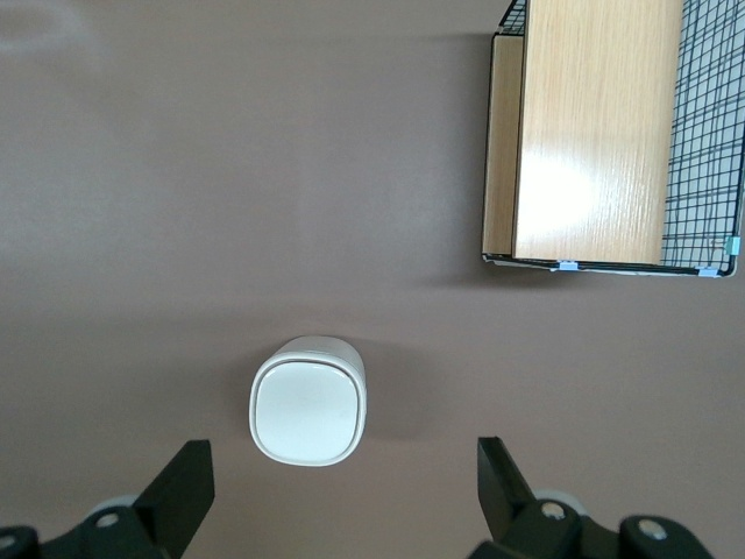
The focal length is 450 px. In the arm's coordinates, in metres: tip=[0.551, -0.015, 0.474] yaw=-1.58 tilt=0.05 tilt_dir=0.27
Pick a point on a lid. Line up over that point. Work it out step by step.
Lid: pixel (306, 401)
Spot straight below the gripper: (378, 291)
Gap right in the image ≈ -0.081 m
Gap up in the image ≈ -0.110 m
Image right, in the arm's axes = (cos(yaw), sin(yaw)) = (cos(-1.58), sin(-1.58)) = (-0.009, -1.000)
Image up, in the arm's axes = (-sin(yaw), cos(yaw)) = (1.000, -0.009)
Move = gap right × image right + gap up × image up = -0.081 × (-0.009, -1.000) + (-0.110) × (1.000, -0.009) = (-0.109, 0.082) m
Target = tip + move = (0.551, -0.015) + (-0.109, 0.082) = (0.442, 0.067) m
Length of the move = √((-0.109)² + 0.082²) = 0.136 m
Lined up already (within 0.02 m)? 0.136 ≥ 0.02, so no
